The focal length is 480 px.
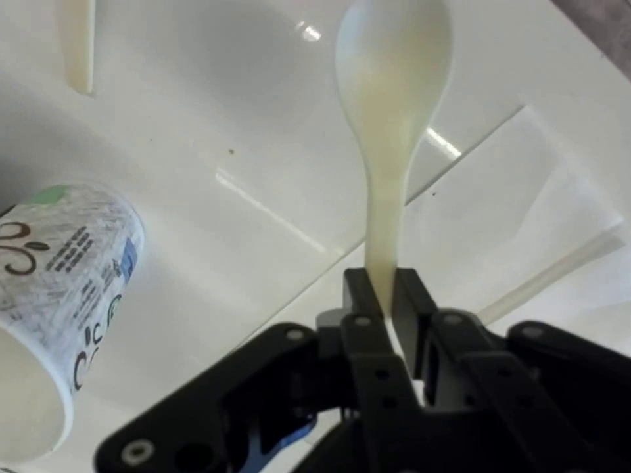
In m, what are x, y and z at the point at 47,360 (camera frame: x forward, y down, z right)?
(0.156, 0.041, -0.089)

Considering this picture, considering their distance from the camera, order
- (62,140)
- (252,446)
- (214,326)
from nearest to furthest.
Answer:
(252,446), (62,140), (214,326)

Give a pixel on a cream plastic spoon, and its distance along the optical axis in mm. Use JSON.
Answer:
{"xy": [392, 85], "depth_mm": 164}

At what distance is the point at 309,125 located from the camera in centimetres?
22.8

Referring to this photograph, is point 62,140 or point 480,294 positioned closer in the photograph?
point 62,140

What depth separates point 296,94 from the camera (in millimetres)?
220

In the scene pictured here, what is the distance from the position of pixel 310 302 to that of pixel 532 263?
0.398 ft

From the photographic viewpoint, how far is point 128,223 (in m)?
0.245

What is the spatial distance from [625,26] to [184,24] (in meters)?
1.085

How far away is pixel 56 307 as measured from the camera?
0.559 ft

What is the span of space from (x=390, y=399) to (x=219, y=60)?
175 mm

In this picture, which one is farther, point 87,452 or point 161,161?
point 87,452

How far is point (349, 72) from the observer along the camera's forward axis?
16.7cm

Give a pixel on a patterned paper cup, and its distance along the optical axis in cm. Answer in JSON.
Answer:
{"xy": [50, 263], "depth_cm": 18.0}

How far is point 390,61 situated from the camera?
0.533 ft

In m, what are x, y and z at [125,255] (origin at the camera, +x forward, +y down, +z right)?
(0.233, 0.009, -0.093)

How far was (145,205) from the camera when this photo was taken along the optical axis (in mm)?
254

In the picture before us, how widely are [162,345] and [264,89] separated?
0.179 metres

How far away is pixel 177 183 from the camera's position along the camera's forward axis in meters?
0.247
